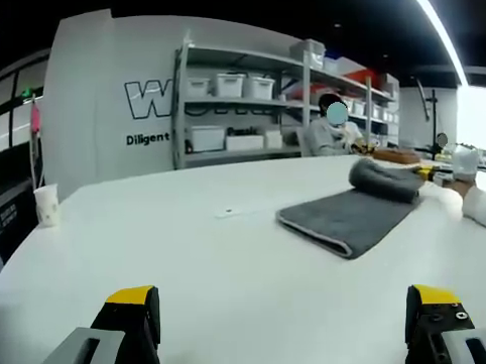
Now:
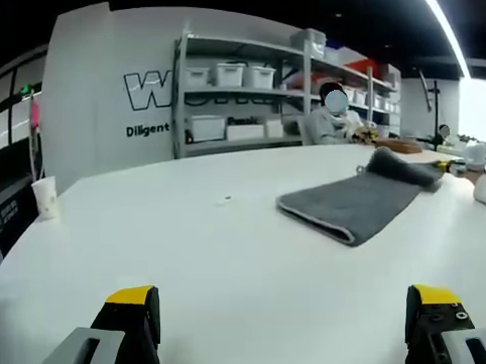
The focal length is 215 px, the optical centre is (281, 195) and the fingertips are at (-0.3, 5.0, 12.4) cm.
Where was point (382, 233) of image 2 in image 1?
[378, 246]
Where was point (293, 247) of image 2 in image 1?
[293, 260]
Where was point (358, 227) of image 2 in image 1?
[355, 241]
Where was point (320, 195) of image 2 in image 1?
[318, 208]
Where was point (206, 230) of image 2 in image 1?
[207, 242]
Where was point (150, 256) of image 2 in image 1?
[152, 266]
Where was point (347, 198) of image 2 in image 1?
[344, 211]
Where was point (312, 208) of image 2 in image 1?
[310, 221]
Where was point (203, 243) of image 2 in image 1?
[204, 255]
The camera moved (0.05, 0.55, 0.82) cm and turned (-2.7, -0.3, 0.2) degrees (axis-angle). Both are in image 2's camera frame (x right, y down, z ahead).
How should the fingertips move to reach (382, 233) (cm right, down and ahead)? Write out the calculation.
Match in image 1: (378, 246)
Lens distortion: too large to triangulate
Depth ≈ 26.7 cm
Right of the camera ≈ 13.8 cm
Down from the camera ≈ 5.2 cm
Offset = (right, down, depth) - fingertips = (13.8, 5.2, 26.7) - (-0.3, 5.0, 12.4) = (14.1, 0.2, 14.3) cm
If I closed now, would that point be between the fingertips? no
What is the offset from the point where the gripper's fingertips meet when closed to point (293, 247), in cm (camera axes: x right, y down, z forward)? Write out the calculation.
Match in image 1: (293, 260)
Lens distortion: small
Without the rotation = (293, 260) rotated by (2.7, 0.3, -0.2) degrees = (294, 249)
Parallax in y = 249 - 247 = 2 px, too small to triangulate
Depth ≈ 24.2 cm
Right of the camera ≈ 1.4 cm
Down from the camera ≈ 6.0 cm
Offset = (right, down, depth) - fingertips = (1.4, 6.0, 24.2) - (-0.3, 5.0, 12.4) = (1.7, 1.0, 11.8) cm
If I closed now, would that point be between the fingertips? no
